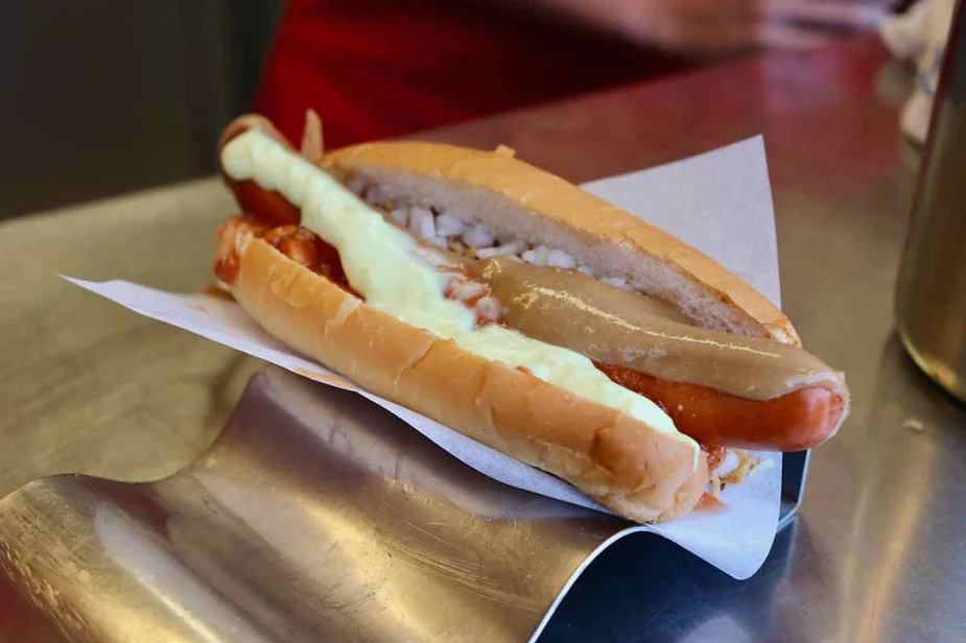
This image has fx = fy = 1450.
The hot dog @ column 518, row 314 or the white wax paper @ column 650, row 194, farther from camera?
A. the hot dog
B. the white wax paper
B
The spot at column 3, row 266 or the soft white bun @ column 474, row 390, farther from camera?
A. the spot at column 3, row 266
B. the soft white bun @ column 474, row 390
A
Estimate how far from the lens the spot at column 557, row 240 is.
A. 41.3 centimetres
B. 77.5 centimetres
A
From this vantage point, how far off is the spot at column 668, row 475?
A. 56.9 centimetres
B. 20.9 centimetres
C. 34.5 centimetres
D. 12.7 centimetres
C
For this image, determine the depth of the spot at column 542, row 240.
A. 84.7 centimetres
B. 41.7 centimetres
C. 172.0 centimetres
B
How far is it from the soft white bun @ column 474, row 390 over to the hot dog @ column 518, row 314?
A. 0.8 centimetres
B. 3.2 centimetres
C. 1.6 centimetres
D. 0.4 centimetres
B
